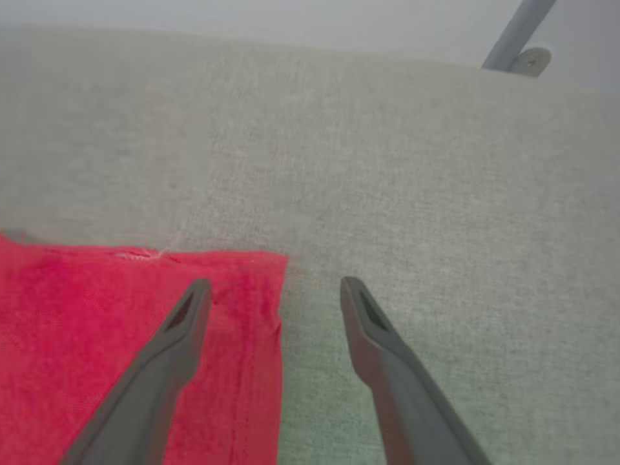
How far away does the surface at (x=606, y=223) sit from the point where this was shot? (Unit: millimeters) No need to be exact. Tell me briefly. 198 mm.
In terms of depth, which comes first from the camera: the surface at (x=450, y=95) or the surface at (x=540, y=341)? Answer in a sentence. The surface at (x=540, y=341) is the nearer one.
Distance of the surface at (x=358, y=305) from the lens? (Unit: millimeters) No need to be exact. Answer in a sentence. I'd say 97 mm.
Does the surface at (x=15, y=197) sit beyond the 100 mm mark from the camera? Yes.
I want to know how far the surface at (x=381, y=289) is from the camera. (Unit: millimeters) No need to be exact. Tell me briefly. 163 mm from the camera.
